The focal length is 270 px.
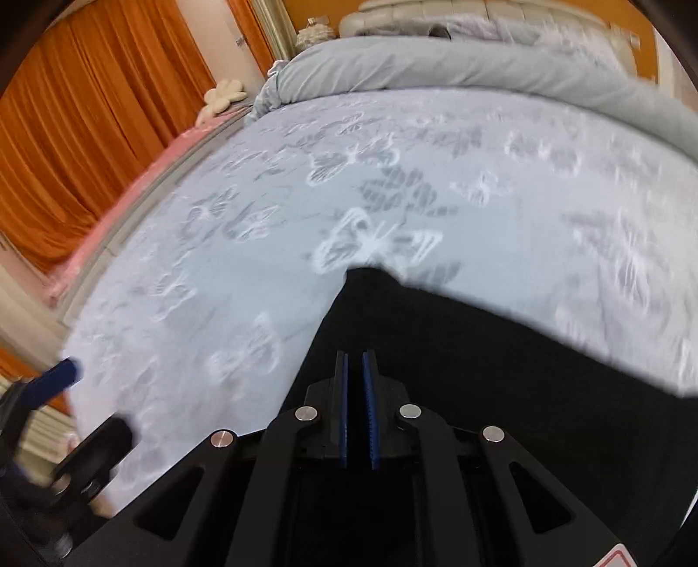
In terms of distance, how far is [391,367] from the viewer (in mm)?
168

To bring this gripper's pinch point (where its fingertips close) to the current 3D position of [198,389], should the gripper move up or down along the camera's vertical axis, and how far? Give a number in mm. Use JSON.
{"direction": "down", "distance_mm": 54}

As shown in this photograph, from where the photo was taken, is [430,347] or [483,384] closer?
[483,384]

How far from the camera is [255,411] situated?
0.623ft

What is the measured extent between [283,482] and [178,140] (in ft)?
7.882

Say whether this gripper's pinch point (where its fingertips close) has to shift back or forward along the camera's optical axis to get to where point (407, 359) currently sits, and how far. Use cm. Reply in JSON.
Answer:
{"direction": "forward", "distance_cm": 3.9}

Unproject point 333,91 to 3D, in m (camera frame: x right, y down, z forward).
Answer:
(-0.060, -0.695, 0.741)

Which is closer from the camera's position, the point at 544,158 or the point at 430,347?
the point at 430,347

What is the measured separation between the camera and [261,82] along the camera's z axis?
147.0 cm

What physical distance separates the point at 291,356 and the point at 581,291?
25.1 centimetres

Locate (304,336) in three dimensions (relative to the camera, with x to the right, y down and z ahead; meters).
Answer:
(-0.038, 0.035, 0.220)

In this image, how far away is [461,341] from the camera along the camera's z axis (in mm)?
168

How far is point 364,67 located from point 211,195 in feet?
2.118

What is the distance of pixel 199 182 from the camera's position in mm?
575

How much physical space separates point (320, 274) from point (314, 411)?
186 mm

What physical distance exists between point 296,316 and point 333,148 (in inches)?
13.50

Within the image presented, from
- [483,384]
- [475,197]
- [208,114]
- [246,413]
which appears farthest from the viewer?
[208,114]

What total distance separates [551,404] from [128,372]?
44.5 cm

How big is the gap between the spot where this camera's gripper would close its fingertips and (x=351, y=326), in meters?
0.063

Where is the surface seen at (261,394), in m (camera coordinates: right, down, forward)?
(-0.071, 0.081, 0.198)

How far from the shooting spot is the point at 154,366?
24.9 centimetres

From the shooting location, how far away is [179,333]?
26.8 centimetres

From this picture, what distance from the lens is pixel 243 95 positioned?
1.565 metres

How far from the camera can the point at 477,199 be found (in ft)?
0.849

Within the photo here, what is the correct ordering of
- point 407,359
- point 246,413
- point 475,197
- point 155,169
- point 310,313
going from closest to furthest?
point 407,359, point 246,413, point 310,313, point 475,197, point 155,169

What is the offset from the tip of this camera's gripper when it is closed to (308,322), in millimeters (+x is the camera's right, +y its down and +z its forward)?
(-37, -12, 97)

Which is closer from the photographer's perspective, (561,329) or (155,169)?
(561,329)
